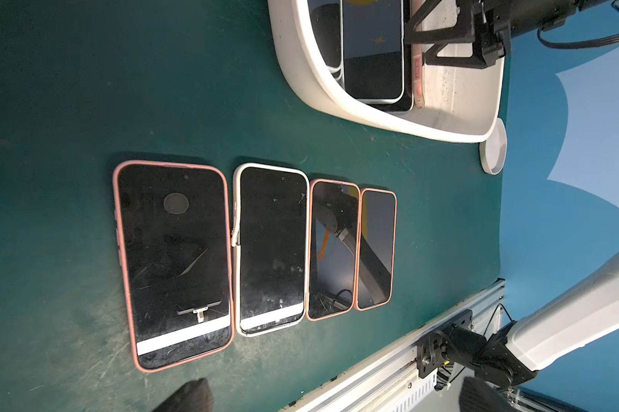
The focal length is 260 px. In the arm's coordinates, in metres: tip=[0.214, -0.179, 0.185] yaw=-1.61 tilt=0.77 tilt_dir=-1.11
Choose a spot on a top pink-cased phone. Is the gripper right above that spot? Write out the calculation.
Top pink-cased phone: pixel (365, 190)
Going straight down, the gripper lands at: (209, 274)
Gap right in the picture ≈ 0.190 m
Gap up in the picture ≈ 0.066 m
Picture right, in the arm's axes = (cos(yaw), sin(yaw)) = (cos(-1.61), sin(-1.61)) = (-0.039, -0.999)
Picture up, in the arm's axes = (-sin(yaw), cos(yaw)) = (0.999, -0.039)
Move = gap right × picture right + gap up × picture up = 0.190 × (-0.039, -0.999) + 0.066 × (0.999, -0.039) = (0.059, -0.192) m
New position = tip + move = (0.214, -0.179) + (0.059, -0.192) = (0.273, -0.371) m
Distance to move = √(0.059² + (-0.192)²) = 0.201 m
Lined up (within 0.02 m)? 0.201 ≥ 0.02, so no
